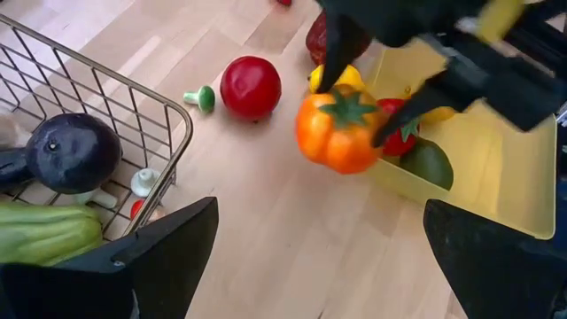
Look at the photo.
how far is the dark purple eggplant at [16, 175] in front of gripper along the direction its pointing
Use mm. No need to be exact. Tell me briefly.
About 133 millimetres.

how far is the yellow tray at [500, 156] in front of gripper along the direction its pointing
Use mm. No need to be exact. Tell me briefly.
About 307 millimetres.

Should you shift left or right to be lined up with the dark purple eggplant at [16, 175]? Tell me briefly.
Left.

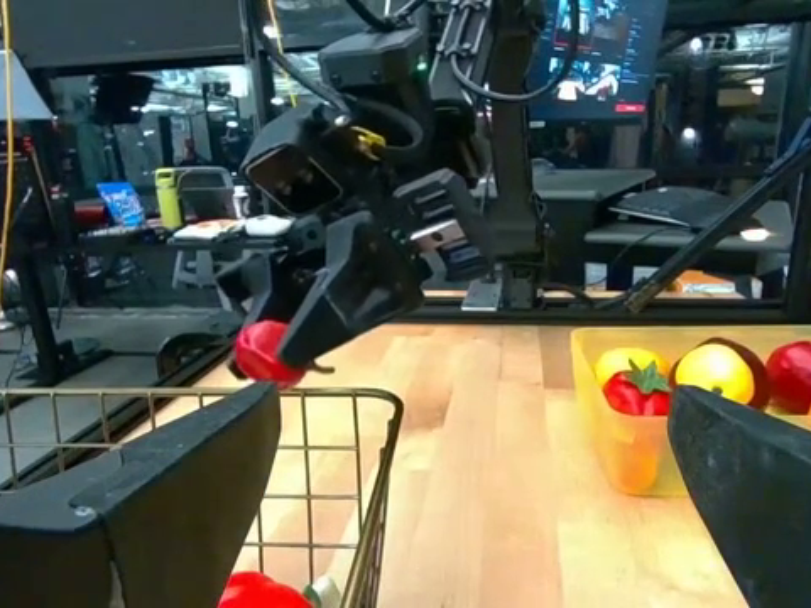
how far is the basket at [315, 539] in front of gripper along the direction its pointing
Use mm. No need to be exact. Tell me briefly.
About 193 millimetres.

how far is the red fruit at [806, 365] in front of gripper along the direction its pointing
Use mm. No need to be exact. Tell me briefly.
About 266 millimetres.

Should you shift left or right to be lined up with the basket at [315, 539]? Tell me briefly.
Left.

